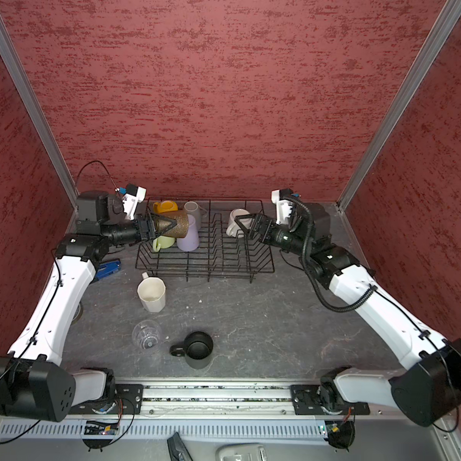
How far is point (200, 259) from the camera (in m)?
1.046
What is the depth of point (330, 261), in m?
0.558
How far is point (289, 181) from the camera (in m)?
1.182
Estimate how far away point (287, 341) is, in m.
0.865
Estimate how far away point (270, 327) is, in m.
0.888
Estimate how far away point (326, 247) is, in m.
0.606
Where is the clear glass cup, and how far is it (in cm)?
(146, 334), 86.2 cm
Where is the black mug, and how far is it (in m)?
(197, 348), 0.834 m
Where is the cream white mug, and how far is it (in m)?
(151, 291), 0.902 m
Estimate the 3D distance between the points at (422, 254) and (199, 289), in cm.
70.2
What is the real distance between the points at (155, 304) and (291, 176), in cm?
75.7
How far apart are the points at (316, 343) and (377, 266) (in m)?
0.422
